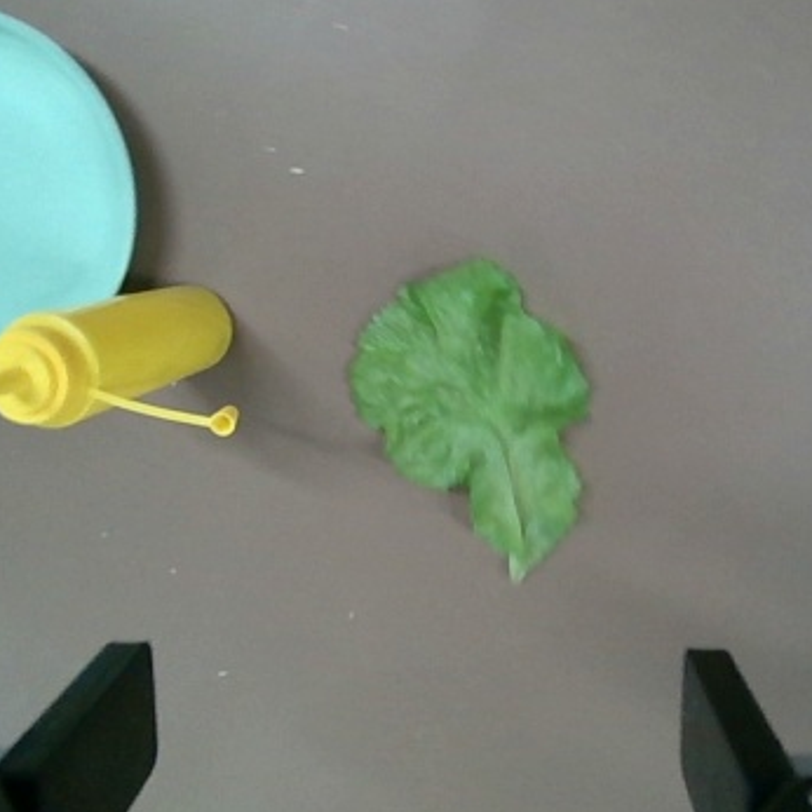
> Operator question: is the yellow squeeze bottle on the right of the gripper? Answer yes or no.
no
> How far are you from the lettuce leaf? Measure from the fingertips. I need it in cm. Number only.
31.3
> Which way, up or down in the wrist camera picture, should the jaws move so they point straight at the yellow squeeze bottle?
up
